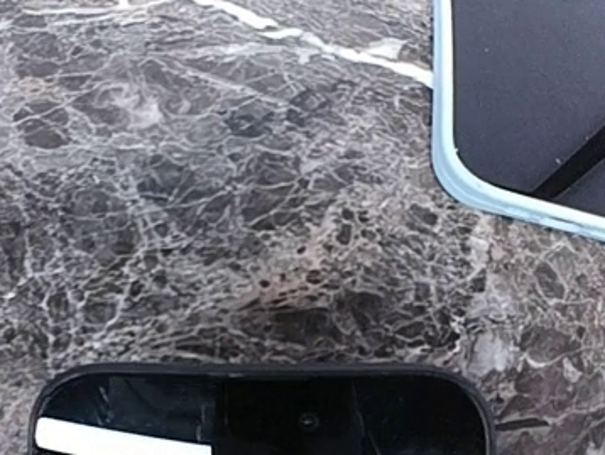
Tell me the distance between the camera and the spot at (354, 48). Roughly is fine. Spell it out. seven inches
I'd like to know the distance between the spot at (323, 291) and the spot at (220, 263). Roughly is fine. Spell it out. one inch
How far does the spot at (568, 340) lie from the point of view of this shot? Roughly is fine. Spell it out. six inches
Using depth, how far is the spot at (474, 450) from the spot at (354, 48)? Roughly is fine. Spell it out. five inches
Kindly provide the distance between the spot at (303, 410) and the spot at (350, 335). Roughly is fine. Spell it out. two inches
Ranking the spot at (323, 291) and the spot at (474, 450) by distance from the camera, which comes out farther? the spot at (323, 291)
